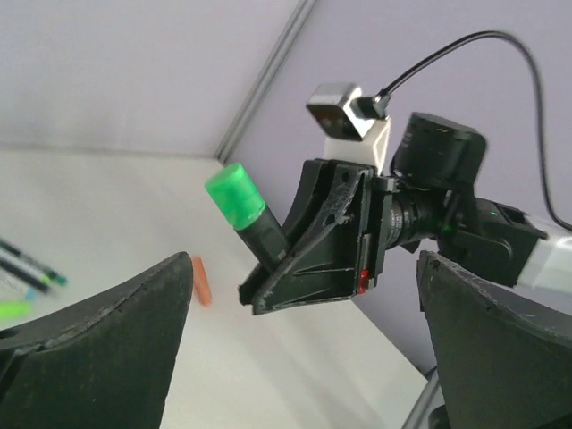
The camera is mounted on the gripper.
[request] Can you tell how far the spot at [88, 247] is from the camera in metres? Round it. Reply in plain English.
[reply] Somewhere near 0.55 m.
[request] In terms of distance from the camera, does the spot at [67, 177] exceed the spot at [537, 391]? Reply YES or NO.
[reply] YES
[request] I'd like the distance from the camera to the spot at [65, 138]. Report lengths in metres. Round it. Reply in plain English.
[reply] About 0.69 m.
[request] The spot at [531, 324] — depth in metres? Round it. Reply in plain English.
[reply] Estimated at 0.08 m.
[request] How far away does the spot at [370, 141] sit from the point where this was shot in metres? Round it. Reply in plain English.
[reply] Approximately 0.29 m.
